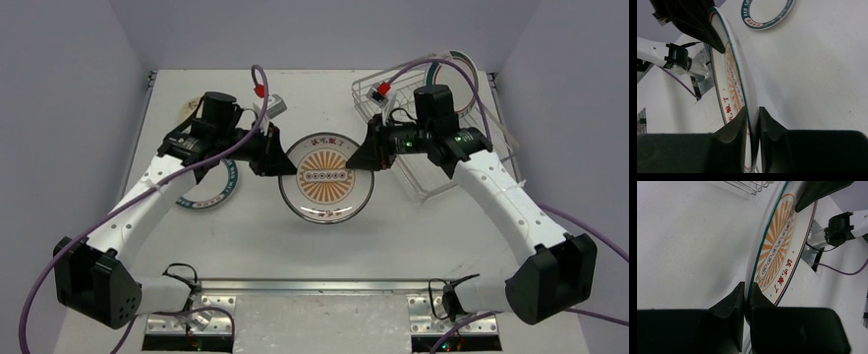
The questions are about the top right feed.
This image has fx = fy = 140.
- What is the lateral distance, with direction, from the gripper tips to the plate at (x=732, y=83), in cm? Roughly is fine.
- Left 3cm
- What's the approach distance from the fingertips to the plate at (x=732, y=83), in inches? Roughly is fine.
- 3in
